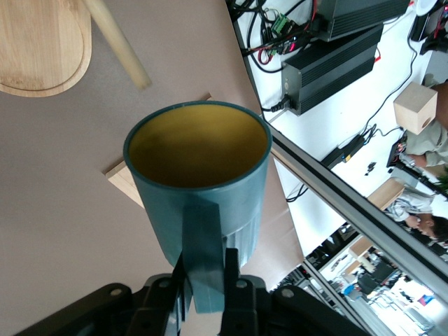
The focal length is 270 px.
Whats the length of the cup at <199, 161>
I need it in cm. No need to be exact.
11 cm.
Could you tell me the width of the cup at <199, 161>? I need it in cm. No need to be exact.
7 cm.
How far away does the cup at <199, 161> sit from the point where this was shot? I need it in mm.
192 mm.
